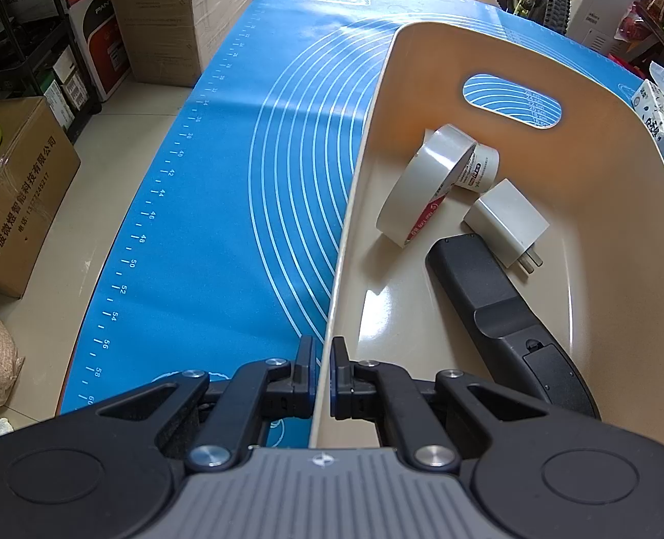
(1) How far does the camera sit from the smaller tape roll at pixel [480, 170]?
A: 26 cm
B: 13 cm
C: 53 cm
D: 107 cm
Solution: A
(2) Would the white plug adapter at pixel [508, 221] be more than 42 cm from the camera in this shot?
A: No
B: Yes
Solution: A
(3) Let me know the depth of the beige bin at pixel [631, 165].
A: 65 cm
B: 37 cm
C: 21 cm
Solution: C
(4) Distance of the blue silicone mat at pixel [231, 186] from the lens?
A: 52 cm
B: 27 cm
Solution: B
(5) From the camera's point of view, is the spot at pixel [336, 133] more than 70 cm away?
A: Yes
B: No
Solution: B
(6) Is the spot at pixel [149, 269] at less than 9.7 cm from the camera?
A: Yes
B: No
Solution: B
(7) Is the spot at pixel [571, 340] in excess of 53 cm from the lens?
A: No
B: Yes
Solution: A
(8) Determine whether the spot at pixel [444, 213] is positioned at a distance of less than 40 cm from the camera.
A: No
B: Yes
Solution: B
